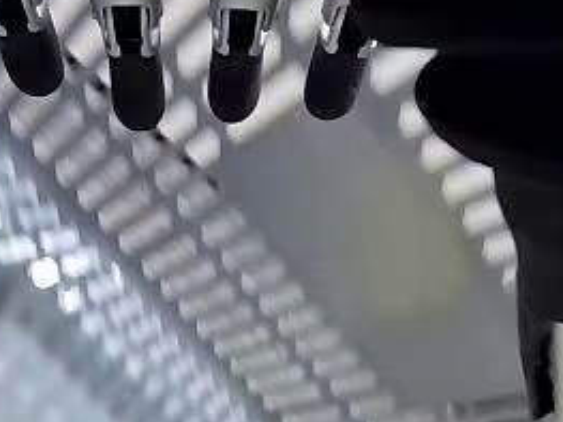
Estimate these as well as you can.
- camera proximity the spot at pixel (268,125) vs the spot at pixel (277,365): the spot at pixel (268,125)
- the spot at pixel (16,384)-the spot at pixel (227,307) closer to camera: the spot at pixel (16,384)
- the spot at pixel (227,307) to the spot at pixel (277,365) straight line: 0.046m
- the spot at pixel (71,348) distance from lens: 0.312m
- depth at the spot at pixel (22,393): 0.289m
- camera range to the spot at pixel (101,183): 0.314m
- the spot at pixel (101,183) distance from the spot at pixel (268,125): 0.101m
